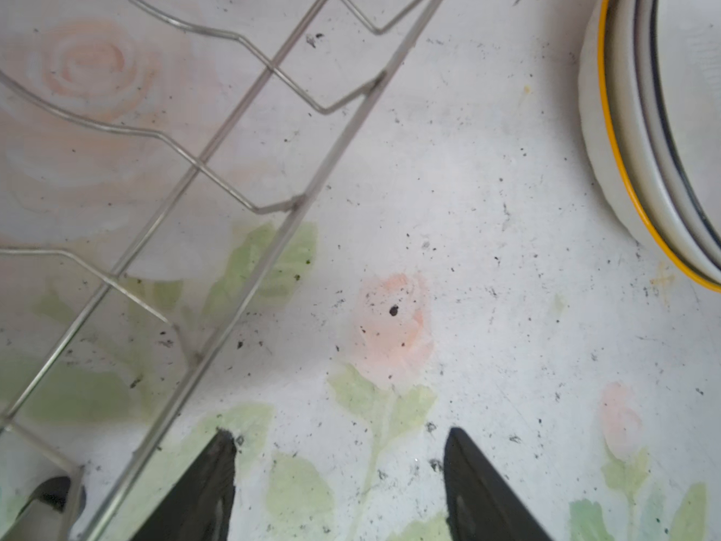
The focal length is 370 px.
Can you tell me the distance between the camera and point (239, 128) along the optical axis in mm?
144

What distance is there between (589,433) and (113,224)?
0.26 m

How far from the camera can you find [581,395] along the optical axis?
217mm

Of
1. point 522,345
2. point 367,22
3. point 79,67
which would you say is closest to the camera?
point 79,67

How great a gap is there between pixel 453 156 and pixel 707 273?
14.1 centimetres

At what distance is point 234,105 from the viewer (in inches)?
5.64

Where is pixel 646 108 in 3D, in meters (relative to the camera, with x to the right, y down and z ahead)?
(0.128, -0.068, 0.167)

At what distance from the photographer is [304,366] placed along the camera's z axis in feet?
0.50

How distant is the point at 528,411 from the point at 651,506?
0.11 m

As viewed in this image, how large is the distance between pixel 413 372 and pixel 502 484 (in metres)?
0.10

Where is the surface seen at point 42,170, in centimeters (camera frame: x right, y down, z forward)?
(-10.9, -3.2, 11.7)

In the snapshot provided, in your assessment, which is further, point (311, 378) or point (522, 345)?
point (522, 345)

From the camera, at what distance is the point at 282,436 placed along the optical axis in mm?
149

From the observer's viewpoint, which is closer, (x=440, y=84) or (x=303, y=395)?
(x=303, y=395)

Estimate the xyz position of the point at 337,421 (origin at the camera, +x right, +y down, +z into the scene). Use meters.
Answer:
(-0.010, 0.059, 0.158)

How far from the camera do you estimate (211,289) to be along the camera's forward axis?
13.9 centimetres

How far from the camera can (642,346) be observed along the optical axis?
0.24m

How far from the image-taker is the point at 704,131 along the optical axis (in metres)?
0.25

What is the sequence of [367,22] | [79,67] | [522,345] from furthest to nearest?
[522,345] > [367,22] > [79,67]

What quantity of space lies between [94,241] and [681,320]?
33.4cm

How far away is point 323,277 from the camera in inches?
6.18

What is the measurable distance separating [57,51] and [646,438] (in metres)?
0.34

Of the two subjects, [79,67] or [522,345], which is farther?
[522,345]
